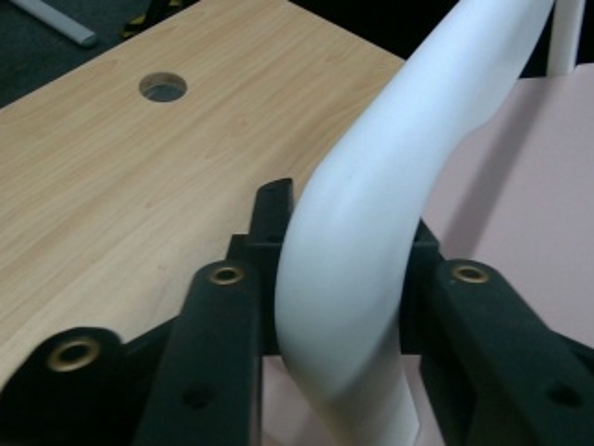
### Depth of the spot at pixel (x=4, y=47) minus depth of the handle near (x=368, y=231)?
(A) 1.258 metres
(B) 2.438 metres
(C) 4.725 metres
A

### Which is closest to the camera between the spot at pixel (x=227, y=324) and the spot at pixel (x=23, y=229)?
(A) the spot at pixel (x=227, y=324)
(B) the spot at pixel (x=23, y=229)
A

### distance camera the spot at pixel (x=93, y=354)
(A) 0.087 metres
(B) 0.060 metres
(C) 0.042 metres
B

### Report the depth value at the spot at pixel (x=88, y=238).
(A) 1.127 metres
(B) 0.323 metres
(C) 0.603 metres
B

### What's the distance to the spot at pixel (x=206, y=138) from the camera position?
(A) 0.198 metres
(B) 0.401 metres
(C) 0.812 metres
B

